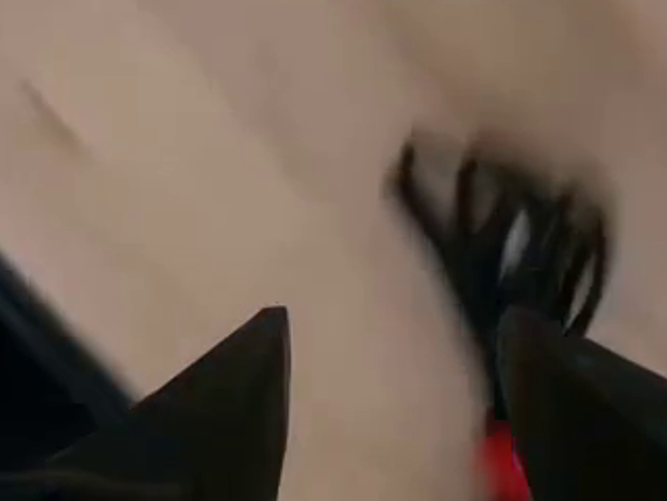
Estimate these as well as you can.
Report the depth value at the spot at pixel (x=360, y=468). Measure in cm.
23.5 cm
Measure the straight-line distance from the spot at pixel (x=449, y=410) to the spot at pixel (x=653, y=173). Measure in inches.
3.7 in
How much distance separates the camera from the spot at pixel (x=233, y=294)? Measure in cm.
21.6 cm
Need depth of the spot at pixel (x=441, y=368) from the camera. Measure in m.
0.210 m
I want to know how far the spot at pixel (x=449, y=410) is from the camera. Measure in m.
0.216 m
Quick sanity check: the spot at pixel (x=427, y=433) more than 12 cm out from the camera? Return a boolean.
True
